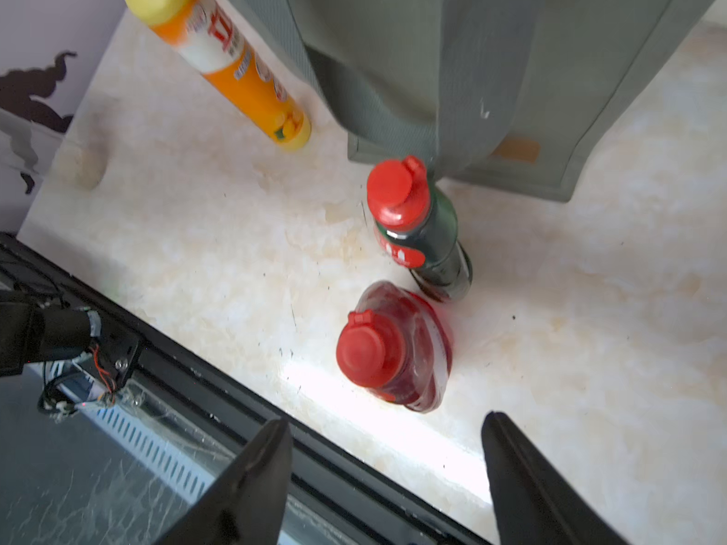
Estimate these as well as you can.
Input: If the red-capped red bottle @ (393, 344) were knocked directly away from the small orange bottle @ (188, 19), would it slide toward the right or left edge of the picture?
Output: Right.
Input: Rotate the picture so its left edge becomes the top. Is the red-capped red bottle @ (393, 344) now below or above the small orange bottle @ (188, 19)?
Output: Below.
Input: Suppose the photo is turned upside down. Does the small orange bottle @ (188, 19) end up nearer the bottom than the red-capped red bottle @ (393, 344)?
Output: Yes.
